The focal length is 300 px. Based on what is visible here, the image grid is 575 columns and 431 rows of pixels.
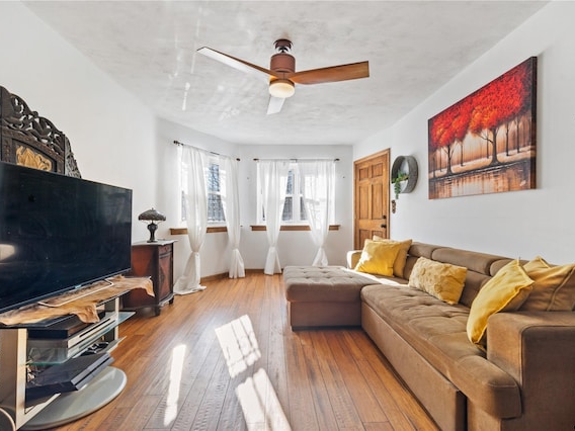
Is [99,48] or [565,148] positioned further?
[99,48]

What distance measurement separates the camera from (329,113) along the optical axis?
3.90m

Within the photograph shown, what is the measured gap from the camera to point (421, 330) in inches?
69.1

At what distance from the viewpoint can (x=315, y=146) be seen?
568 centimetres

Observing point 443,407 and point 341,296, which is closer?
point 443,407

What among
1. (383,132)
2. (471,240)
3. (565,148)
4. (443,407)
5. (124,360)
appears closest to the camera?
(443,407)

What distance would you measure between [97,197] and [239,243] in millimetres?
3524

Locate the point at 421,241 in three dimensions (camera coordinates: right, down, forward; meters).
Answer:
(1.61, 0.31, 3.57)

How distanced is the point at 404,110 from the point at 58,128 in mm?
3653

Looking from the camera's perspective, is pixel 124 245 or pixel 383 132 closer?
pixel 124 245

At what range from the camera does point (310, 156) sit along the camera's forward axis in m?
5.68

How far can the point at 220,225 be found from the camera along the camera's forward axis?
17.3 ft

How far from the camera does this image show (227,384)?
1935 mm

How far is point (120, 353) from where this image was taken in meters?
2.37

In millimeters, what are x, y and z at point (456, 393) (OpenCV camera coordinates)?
(789, 831, 1389)

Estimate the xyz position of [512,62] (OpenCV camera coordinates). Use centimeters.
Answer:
(167, -114, 219)

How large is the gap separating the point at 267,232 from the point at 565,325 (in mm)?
4509

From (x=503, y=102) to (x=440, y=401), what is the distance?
6.99ft

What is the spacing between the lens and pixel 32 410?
1.46 meters

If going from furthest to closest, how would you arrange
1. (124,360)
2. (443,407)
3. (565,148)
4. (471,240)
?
(471,240) → (124,360) → (565,148) → (443,407)

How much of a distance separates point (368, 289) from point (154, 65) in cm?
280

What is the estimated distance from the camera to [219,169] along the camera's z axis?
5.19m

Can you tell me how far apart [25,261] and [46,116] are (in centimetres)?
123
